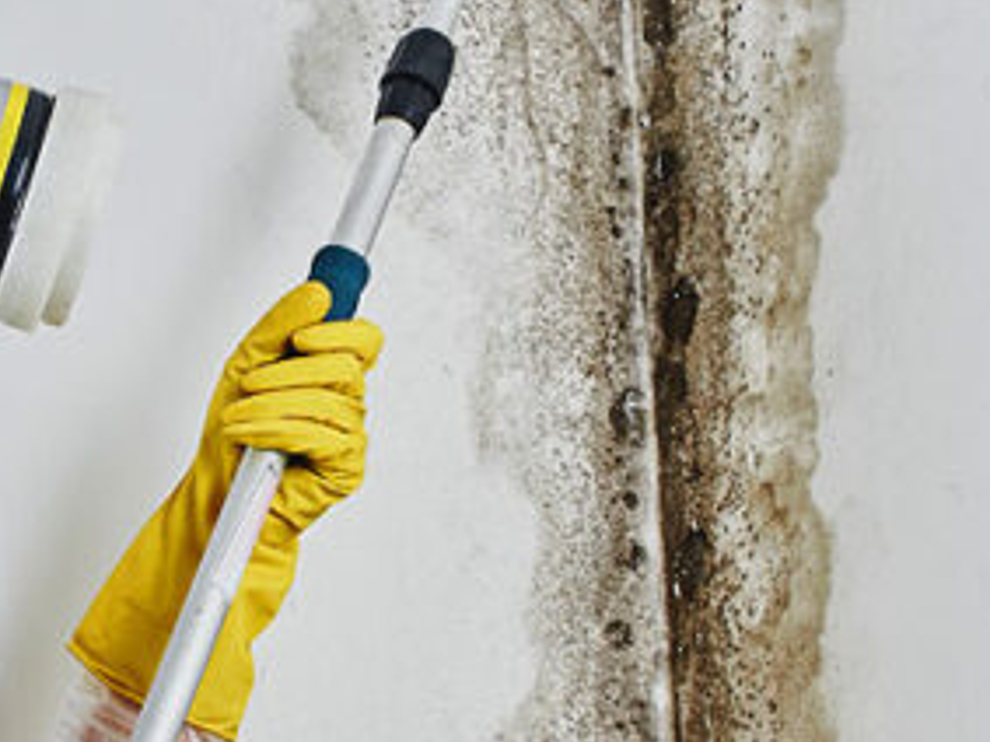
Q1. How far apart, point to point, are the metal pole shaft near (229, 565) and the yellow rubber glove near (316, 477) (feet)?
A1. 0.3 feet

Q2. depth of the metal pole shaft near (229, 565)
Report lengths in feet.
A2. 5.2 feet

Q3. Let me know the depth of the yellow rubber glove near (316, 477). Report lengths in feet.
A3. 5.4 feet

